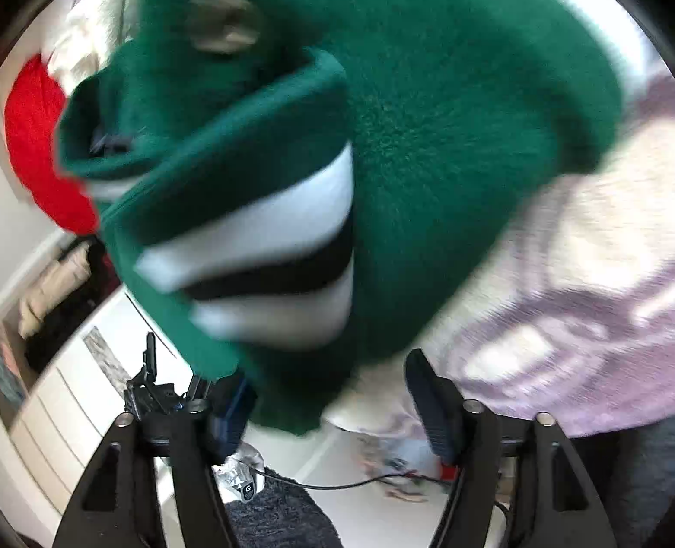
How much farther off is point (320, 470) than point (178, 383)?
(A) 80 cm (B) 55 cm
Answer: B
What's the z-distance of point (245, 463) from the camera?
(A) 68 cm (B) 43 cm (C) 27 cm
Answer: C
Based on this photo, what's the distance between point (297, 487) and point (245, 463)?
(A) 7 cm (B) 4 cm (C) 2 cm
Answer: A
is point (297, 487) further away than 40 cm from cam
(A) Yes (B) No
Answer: B
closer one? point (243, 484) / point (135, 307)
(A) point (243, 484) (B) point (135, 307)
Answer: A
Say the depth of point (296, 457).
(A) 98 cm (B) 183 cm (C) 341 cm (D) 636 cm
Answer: B
